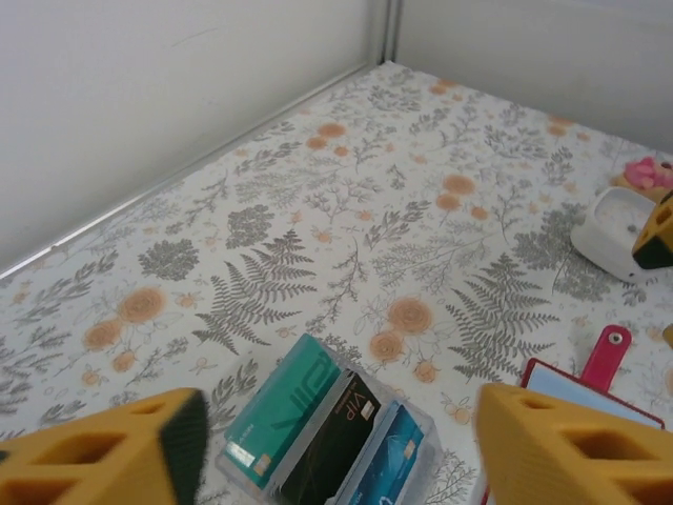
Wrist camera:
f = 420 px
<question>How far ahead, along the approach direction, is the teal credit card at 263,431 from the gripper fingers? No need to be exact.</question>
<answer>11 centimetres.</answer>
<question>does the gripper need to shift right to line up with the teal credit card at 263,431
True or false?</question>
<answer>False.</answer>
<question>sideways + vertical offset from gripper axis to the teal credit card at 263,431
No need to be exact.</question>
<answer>5 centimetres to the left, 14 centimetres down.</answer>
